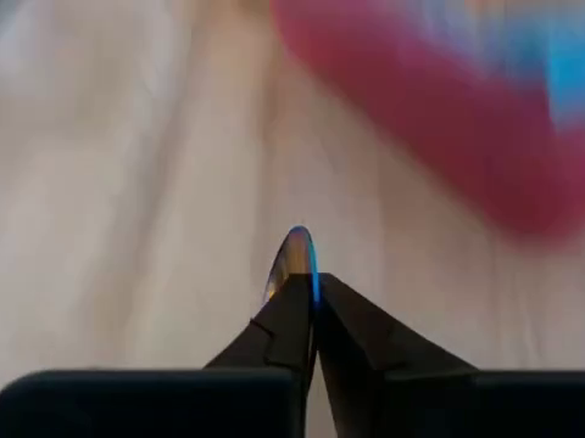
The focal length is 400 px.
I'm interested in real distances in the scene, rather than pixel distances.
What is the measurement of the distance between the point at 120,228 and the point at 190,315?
0.180ft

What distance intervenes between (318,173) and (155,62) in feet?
0.430

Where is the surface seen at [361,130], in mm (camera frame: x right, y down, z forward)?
(30, -39, 174)

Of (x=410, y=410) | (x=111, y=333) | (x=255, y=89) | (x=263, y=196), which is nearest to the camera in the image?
(x=410, y=410)

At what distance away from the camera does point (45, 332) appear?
0.144m

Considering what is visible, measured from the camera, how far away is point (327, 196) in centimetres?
15.8

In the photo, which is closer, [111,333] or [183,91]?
[111,333]

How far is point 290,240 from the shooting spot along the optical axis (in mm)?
150

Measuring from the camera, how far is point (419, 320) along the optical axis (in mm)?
129

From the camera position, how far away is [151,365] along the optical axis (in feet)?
0.435

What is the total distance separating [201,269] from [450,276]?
8.9cm

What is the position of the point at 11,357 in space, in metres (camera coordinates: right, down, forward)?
(-0.106, 0.052, 0.141)

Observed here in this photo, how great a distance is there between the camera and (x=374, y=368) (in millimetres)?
60

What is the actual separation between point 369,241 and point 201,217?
2.70 inches

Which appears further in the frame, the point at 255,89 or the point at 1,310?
the point at 255,89

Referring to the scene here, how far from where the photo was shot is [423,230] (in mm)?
144

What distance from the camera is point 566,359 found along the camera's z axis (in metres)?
0.118

